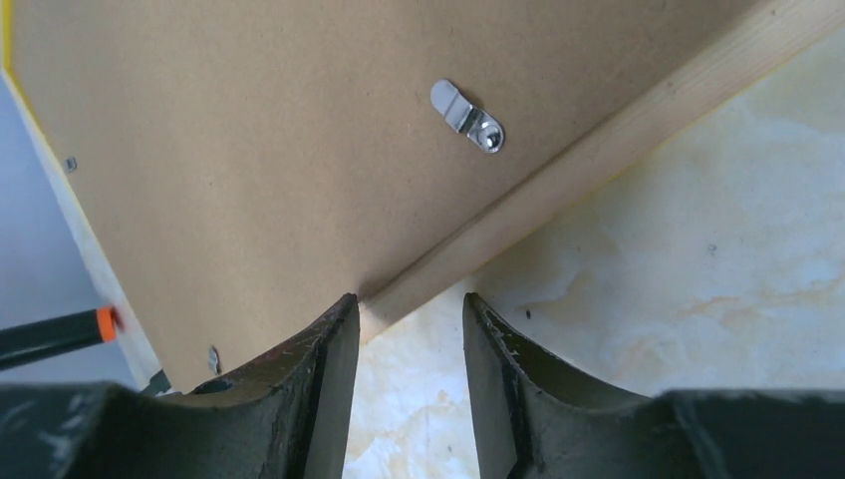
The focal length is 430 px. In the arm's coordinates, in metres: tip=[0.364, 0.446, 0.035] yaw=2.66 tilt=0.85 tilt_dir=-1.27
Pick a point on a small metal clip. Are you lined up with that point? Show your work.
Small metal clip: pixel (470, 120)
Where the gripper would land if lowered straight down: (425, 294)
Error right in the image ≈ 0.017 m
Error up in the image ≈ 0.061 m
Image right, in the arm's axes = (cos(yaw), sin(yaw)) = (cos(2.66), sin(2.66)) = (-0.886, 0.463)
Image up, in the arm's axes = (-sin(yaw), cos(yaw)) = (-0.463, -0.886)
Move = error right × image right + error up × image up = 0.017 × (-0.886, 0.463) + 0.061 × (-0.463, -0.886) = (-0.043, -0.046) m
New position = tip + move = (0.364, 0.446) + (-0.043, -0.046) = (0.321, 0.400) m
Distance to move = √((-0.043)² + (-0.046)²) = 0.063 m
Lined up (within 0.02 m)? 0.063 ≥ 0.02, so no
